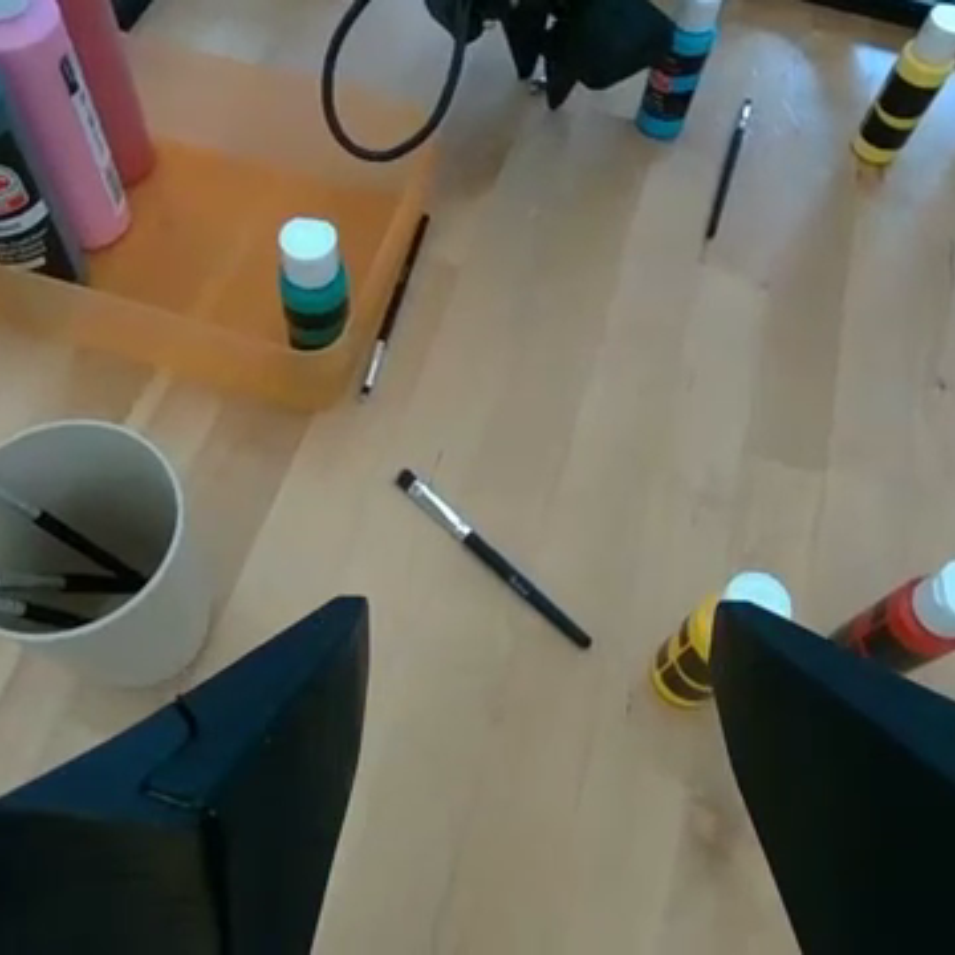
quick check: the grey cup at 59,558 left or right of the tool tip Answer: Left
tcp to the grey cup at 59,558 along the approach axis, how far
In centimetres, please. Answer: Approx. 22.4 centimetres
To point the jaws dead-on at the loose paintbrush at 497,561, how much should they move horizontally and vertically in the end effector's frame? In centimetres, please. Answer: 0.8 centimetres right, 12.9 centimetres down
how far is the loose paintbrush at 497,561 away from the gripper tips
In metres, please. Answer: Approx. 0.327 metres
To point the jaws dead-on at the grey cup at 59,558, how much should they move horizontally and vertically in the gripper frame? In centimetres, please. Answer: 17.5 centimetres left, 9.3 centimetres down
